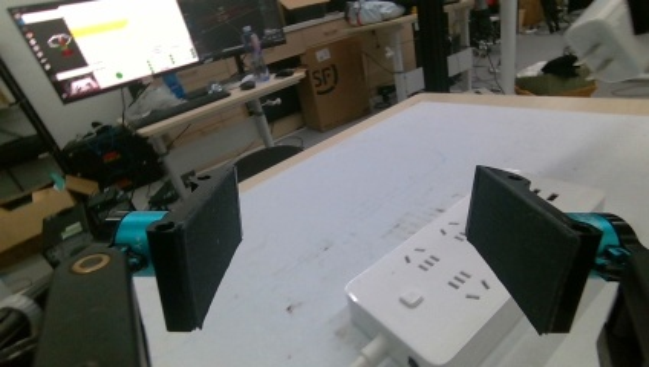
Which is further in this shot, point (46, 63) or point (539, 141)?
point (46, 63)

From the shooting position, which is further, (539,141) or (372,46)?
(372,46)

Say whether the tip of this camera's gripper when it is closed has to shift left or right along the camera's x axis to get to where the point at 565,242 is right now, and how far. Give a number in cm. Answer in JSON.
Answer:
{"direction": "right", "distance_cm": 3.8}

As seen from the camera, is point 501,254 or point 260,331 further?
point 260,331

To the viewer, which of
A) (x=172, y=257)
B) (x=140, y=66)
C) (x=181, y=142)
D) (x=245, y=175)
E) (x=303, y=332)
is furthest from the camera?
(x=181, y=142)

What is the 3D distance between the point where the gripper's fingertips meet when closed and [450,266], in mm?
151

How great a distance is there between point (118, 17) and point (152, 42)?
150 mm

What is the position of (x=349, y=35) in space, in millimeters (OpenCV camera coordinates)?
(217, -1205, 2720)

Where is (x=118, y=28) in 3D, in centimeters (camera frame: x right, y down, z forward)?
(-87.8, -66.0, 140.8)

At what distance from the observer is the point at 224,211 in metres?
0.09

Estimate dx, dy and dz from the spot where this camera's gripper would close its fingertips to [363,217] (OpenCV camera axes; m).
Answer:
(0.033, 0.032, 0.247)

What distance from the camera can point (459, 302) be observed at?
20.3cm

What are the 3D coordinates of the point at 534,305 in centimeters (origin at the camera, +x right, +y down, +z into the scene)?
(4.9, 2.8, 7.6)

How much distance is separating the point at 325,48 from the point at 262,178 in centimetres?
232.5

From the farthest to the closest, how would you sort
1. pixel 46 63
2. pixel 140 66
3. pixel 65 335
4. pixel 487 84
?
pixel 487 84
pixel 140 66
pixel 46 63
pixel 65 335

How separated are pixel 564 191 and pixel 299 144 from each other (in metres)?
2.42

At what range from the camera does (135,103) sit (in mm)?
1510

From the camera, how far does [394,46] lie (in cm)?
227.4

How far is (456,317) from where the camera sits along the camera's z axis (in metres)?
0.19

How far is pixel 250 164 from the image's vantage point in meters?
1.23

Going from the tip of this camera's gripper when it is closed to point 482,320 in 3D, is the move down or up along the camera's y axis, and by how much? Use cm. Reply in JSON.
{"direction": "down", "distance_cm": 7.3}

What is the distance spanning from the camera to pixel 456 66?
2.56m

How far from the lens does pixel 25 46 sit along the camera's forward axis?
2251 mm

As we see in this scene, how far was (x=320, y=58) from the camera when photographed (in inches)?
102.44

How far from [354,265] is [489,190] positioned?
215 millimetres

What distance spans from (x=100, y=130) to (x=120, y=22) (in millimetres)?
1296

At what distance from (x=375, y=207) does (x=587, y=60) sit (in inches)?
8.76
